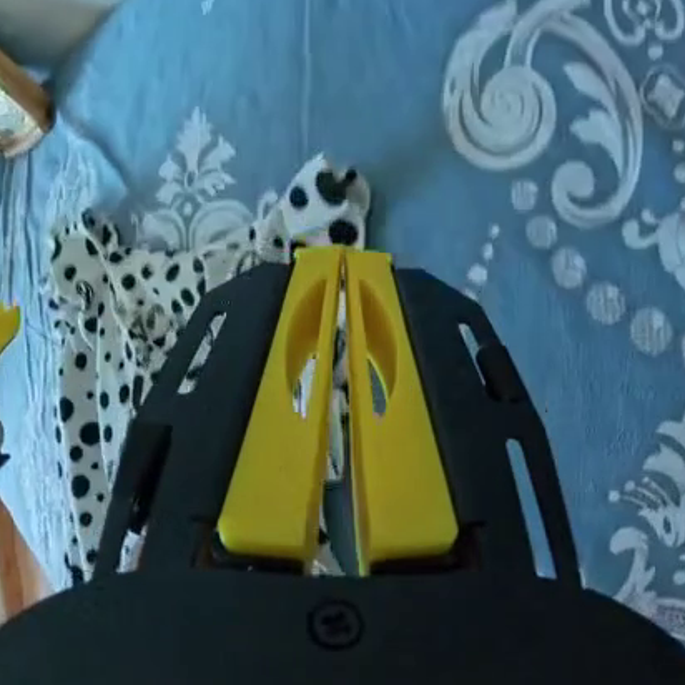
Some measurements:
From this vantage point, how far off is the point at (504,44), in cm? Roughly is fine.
24 cm

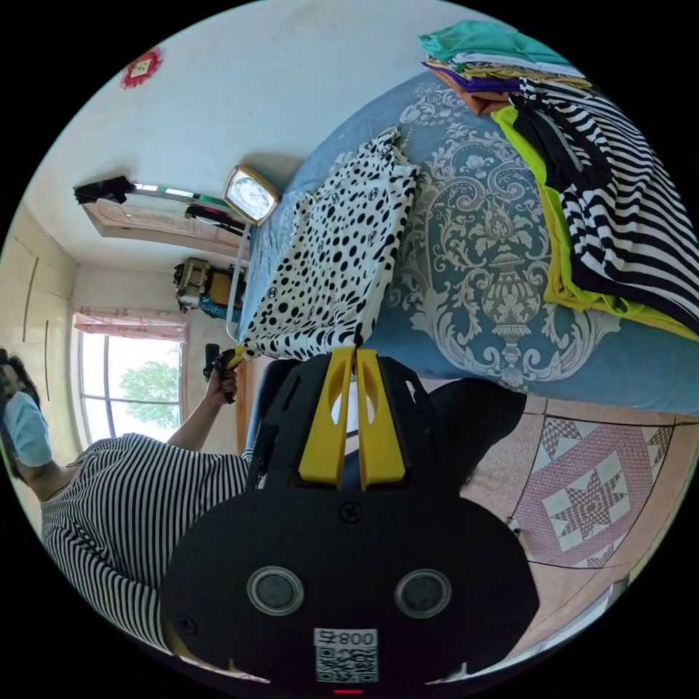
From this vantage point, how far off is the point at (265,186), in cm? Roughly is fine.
93 cm

